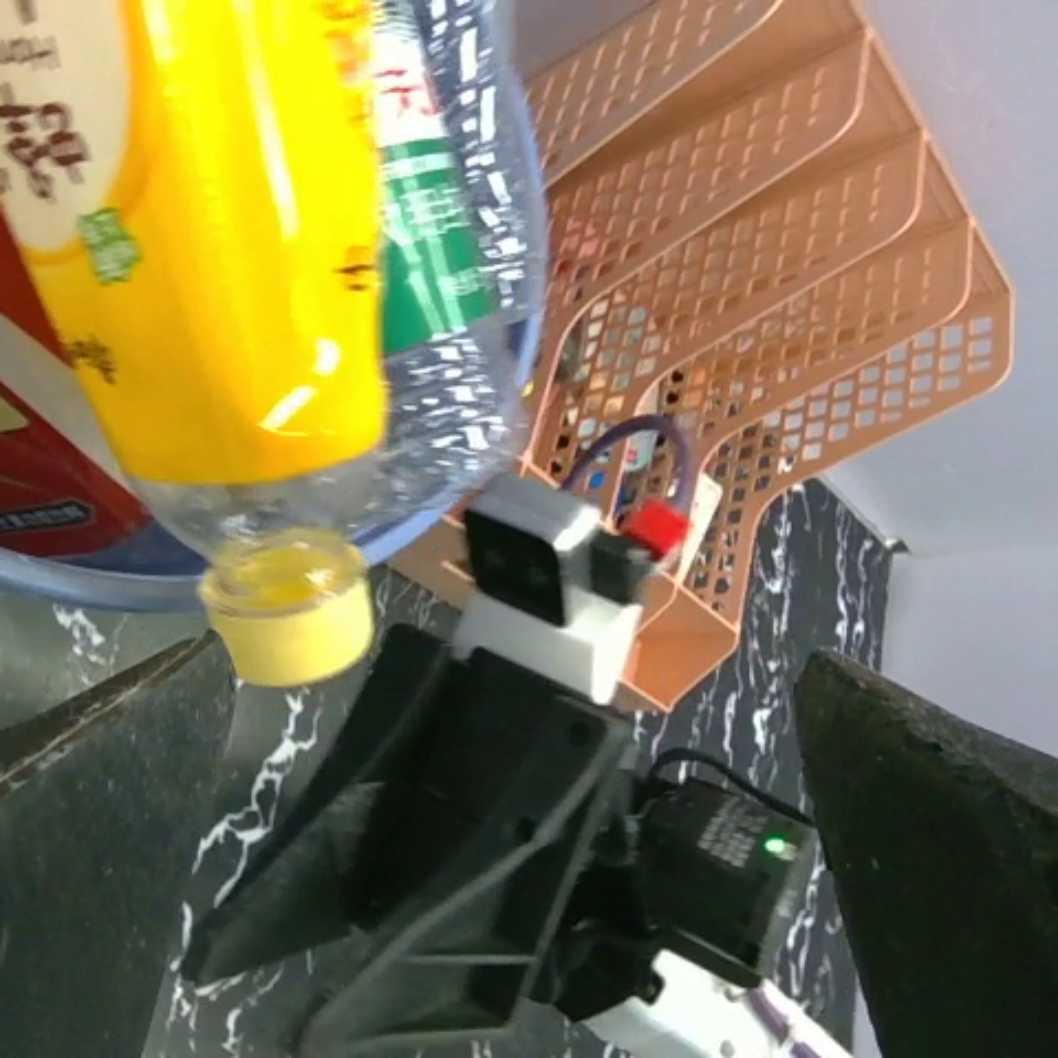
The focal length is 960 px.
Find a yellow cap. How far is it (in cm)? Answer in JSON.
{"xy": [287, 585], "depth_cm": 17.2}
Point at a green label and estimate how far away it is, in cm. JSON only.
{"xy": [437, 296], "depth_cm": 18.6}
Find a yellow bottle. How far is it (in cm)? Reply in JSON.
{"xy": [164, 122], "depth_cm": 12.5}
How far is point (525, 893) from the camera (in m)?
0.282
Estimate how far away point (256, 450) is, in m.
0.152
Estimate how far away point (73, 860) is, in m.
0.098
